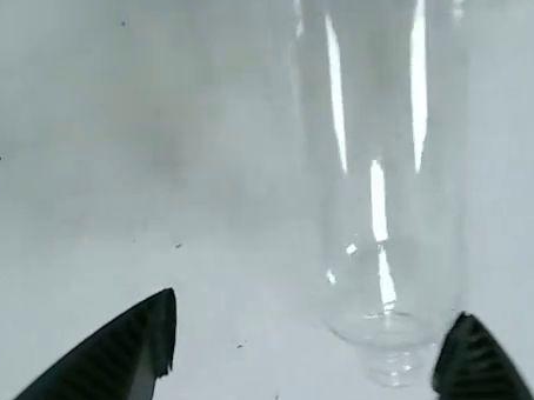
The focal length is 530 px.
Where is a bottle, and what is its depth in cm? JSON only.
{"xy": [380, 48], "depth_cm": 14.3}
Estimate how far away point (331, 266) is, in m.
0.171
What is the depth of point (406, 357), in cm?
18.7
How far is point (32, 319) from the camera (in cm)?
17.4
